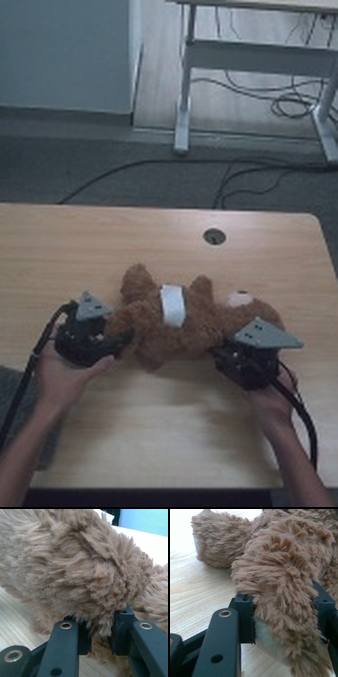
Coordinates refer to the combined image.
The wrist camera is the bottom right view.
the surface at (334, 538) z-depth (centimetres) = 12.0
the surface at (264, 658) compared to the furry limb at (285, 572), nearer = furry limb at (285, 572)
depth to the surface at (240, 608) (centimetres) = 8.5
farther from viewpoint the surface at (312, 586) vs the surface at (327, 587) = surface at (327, 587)
